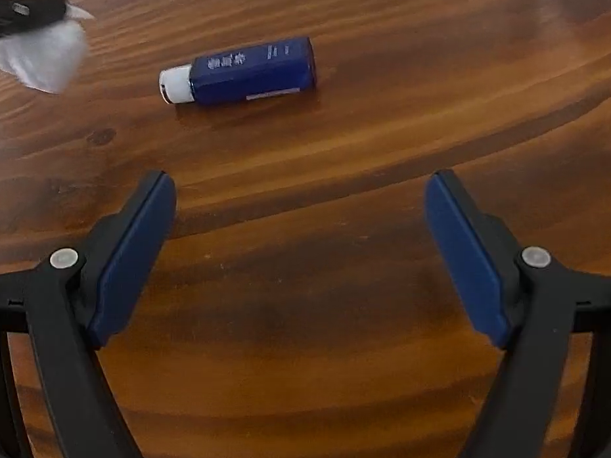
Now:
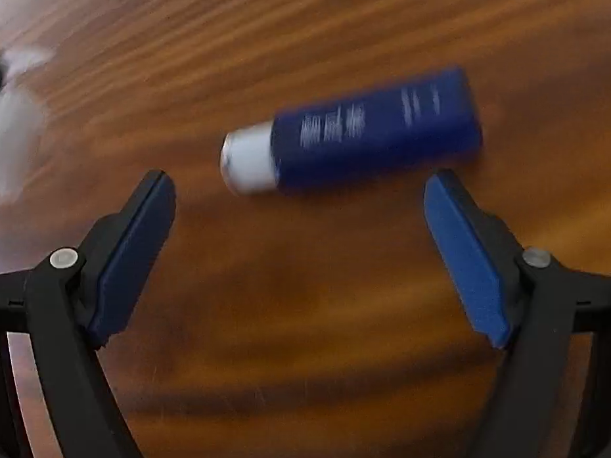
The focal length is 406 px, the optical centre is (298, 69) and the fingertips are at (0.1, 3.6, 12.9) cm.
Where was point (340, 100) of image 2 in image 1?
[232, 50]
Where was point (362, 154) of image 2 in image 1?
[242, 78]
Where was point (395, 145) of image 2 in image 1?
[260, 73]
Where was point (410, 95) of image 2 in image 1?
[273, 48]
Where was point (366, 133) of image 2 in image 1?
[245, 65]
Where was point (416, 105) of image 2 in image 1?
[275, 52]
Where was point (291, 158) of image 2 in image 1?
[202, 78]
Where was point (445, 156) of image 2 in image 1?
[293, 87]
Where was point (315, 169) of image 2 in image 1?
[213, 85]
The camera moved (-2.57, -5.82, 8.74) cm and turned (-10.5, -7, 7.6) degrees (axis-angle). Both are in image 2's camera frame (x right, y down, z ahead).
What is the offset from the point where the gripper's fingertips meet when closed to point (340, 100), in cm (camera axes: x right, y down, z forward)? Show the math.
In image 1: (232, 50)
Lens distortion: small
Without the rotation = (232, 50) rotated by (10.5, 7, -7.6) degrees = (274, -19)
Shift in y = -19 - 100 = -119 px
Pixels from centre = -19 - 69 = -88 px
Depth = (focal length * move down - pixels from centre * move ahead) / shift = (406 * (-5.82) - (-88) * 8.74) / (-119) = (-2362.92 - (-769.12)) / (-119) = -1593.8 / (-119) = 13.4 cm
Right of the camera = (x - centre x) * depth / focal length = (340 - 298) * 13.4 / 406 = 1.4 cm
Down from the camera = (y - centre y) * depth / focal length = (100 - 69) * 13.4 / 406 = 1.0 cm
Offset = (right, down, depth) - fingertips = (1.4, 1.0, 13.4) - (0.1, 3.6, 12.9) = (1.3, -2.6, 0.5) cm
Would closing now pinch that exact spot? no
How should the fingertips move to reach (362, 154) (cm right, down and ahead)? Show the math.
In image 1: (242, 78)
Lens distortion: small
Without the rotation = (242, 78) rotated by (10.5, 7, -7.6) degrees = (288, 8)
Shift in y = 8 - 154 = -146 px
Pixels from centre = 8 - 69 = -61 px
Depth = (focal length * move down - pixels from centre * move ahead) / shift = (406 * (-5.82) - (-61) * 8.74) / (-146) = (-2362.92 - (-533.14)) / (-146) = -1829.78 / (-146) = 12.5 cm
Right of the camera = (x - centre x) * depth / focal length = (362 - 298) * 12.5 / 406 = 2.0 cm
Down from the camera = (y - centre y) * depth / focal length = (154 - 69) * 12.5 / 406 = 2.6 cm
Offset = (right, down, depth) - fingertips = (2.0, 2.6, 12.5) - (0.1, 3.6, 12.9) = (1.9, -1.0, -0.4) cm
Would closing now pinch that exact spot? maybe
